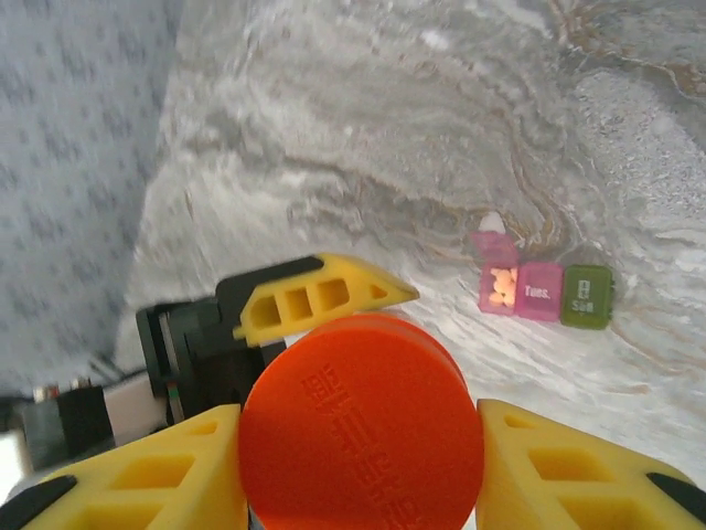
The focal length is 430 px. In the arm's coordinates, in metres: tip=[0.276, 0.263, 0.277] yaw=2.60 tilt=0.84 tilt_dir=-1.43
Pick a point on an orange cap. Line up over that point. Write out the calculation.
Orange cap: at (361, 433)
Where the gripper would land: (359, 428)
Offset right in the image ≈ 0.006 m
Offset up in the image ≈ 0.001 m
Image right, in the arm's axes = (cos(yaw), sin(yaw)) = (cos(2.60), sin(2.60)) = (-0.857, 0.516)
Image up, in the arm's axes = (-sin(yaw), cos(yaw)) = (-0.516, -0.857)
Move = offset right × image right + offset up × image up = 0.006 × (-0.857, 0.516) + 0.001 × (-0.516, -0.857) = (-0.006, 0.002) m
Target = tip + move = (0.276, 0.263) + (-0.006, 0.002) = (0.270, 0.265) m
Distance to move = √((-0.006)² + 0.002²) = 0.006 m
Lined up before moving (within 0.02 m)? 0.006 < 0.02, so yes
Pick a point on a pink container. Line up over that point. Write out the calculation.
Pink container: at (541, 281)
Where the gripper would land: (359, 428)
Offset right in the image ≈ -0.009 m (measured parallel to the ground, though from here the point appears right of the landing spot)
Offset up in the image ≈ 0.058 m
Image right, in the arm's axes = (cos(yaw), sin(yaw)) = (cos(2.60), sin(2.60)) = (-0.857, 0.516)
Image up, in the arm's axes = (-sin(yaw), cos(yaw)) = (-0.516, -0.857)
Move = offset right × image right + offset up × image up = -0.009 × (-0.857, 0.516) + 0.058 × (-0.516, -0.857) = (-0.022, -0.054) m
Target = tip + move = (0.276, 0.263) + (-0.022, -0.054) = (0.254, 0.209) m
Distance to move = √((-0.022)² + (-0.054)²) = 0.058 m
Lined up before moving (within 0.02 m)? 0.058 ≥ 0.02, so no
